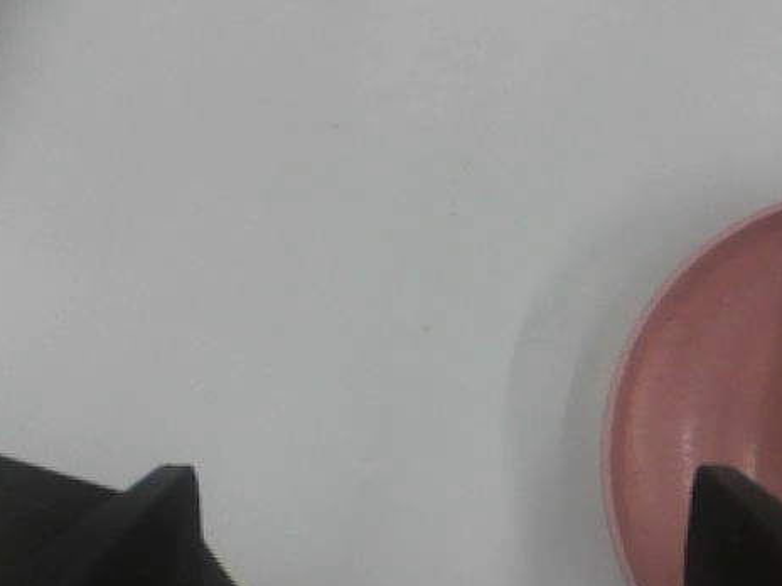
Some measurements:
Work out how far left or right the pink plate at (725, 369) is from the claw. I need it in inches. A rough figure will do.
4 inches right
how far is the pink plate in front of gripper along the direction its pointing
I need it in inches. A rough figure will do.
about 7 inches
